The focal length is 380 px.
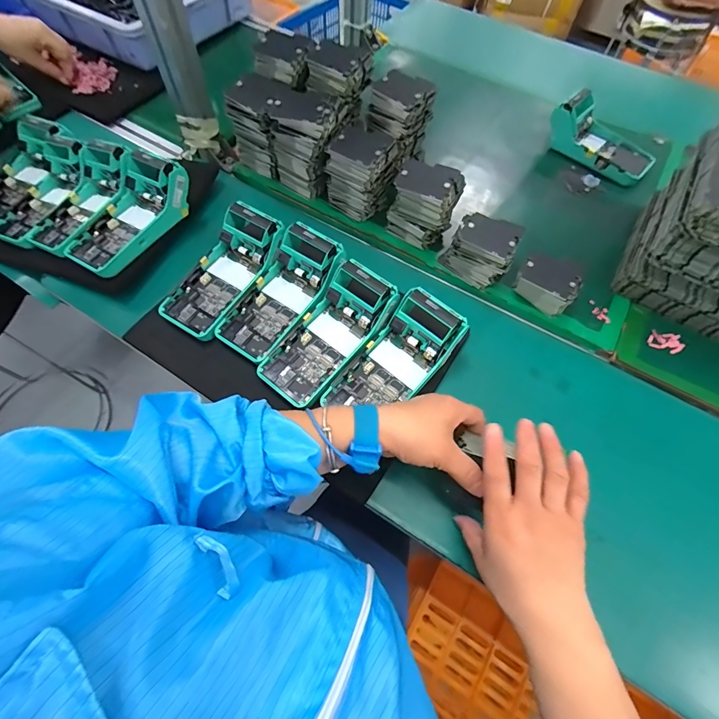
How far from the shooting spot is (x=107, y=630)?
0.175m

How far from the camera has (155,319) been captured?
17.85 inches

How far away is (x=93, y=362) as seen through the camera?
51.95 inches

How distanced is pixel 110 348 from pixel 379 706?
1.420 metres

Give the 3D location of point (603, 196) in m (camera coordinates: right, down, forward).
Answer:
(0.381, -0.254, 0.586)

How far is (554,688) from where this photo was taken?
253 millimetres

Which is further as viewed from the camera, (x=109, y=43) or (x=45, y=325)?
(x=45, y=325)

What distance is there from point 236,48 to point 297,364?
0.807 metres

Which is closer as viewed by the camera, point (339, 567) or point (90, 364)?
point (339, 567)

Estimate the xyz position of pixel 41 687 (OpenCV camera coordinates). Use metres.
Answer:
(-0.112, 0.116, 0.132)

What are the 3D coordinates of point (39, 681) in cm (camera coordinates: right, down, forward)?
(-11.4, 11.4, 13.3)

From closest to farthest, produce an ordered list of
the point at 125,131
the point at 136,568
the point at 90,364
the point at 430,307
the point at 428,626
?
the point at 136,568, the point at 430,307, the point at 428,626, the point at 125,131, the point at 90,364

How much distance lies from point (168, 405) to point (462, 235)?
36.5 cm

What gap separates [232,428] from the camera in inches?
11.83

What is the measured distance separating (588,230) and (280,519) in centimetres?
58.9

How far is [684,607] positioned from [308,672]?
446 millimetres

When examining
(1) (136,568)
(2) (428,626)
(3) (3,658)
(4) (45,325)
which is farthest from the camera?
(4) (45,325)

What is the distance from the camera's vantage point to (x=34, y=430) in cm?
26.7

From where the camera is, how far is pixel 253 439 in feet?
0.969

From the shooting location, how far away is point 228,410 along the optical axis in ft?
1.015

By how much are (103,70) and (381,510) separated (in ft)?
3.064

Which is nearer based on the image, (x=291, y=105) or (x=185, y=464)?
(x=185, y=464)

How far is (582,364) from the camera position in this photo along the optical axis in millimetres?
459
